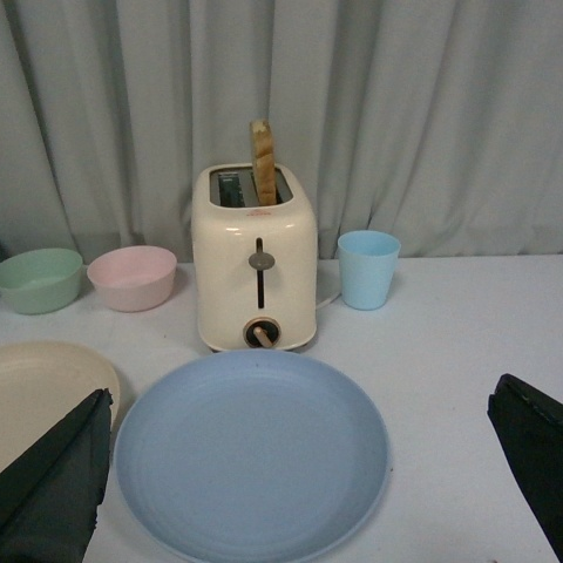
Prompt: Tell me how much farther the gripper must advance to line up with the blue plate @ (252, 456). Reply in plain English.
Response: The blue plate @ (252, 456) lies ahead of the gripper tips, along the gripper axis, by 7.7 in.

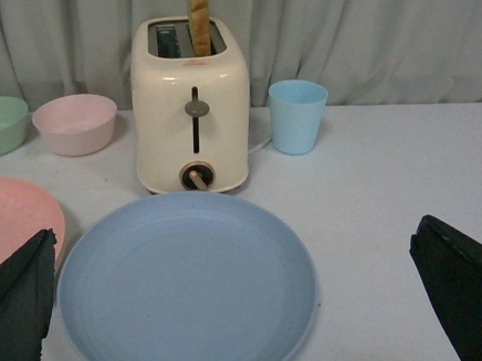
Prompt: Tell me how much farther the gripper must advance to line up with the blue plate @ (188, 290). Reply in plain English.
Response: The blue plate @ (188, 290) lies ahead of the gripper tips, along the gripper axis, by 7.8 in.

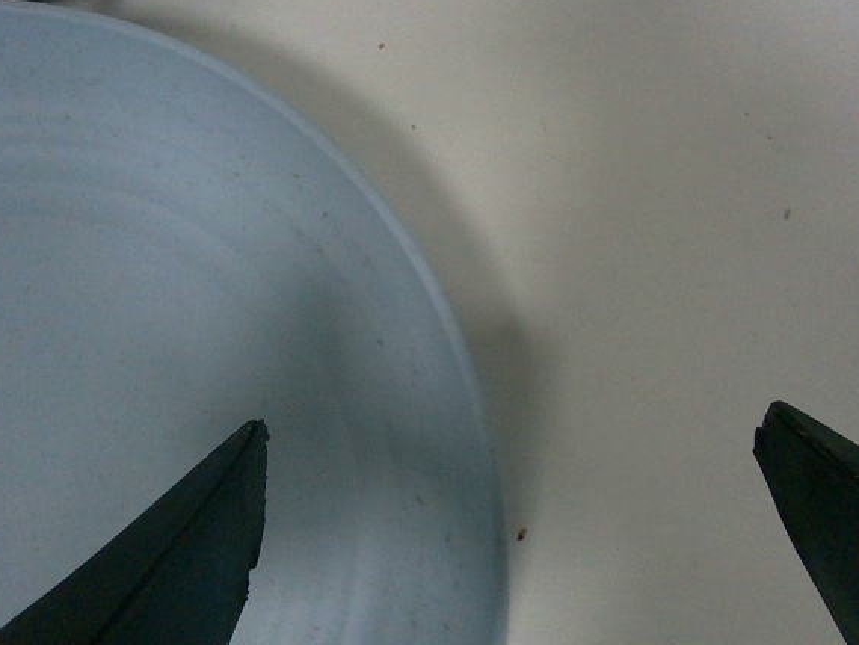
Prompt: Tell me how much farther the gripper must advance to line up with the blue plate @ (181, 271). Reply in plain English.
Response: The blue plate @ (181, 271) lies ahead of the gripper tips, along the gripper axis, by 1.9 in.

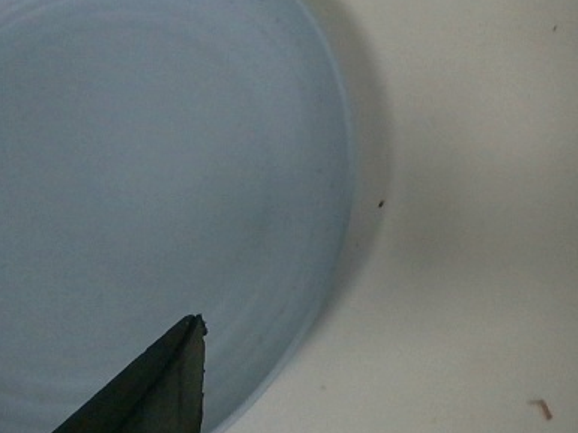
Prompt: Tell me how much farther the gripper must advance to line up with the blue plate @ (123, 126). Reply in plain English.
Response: The blue plate @ (123, 126) lies ahead of the gripper tips, along the gripper axis, by 5.8 in.

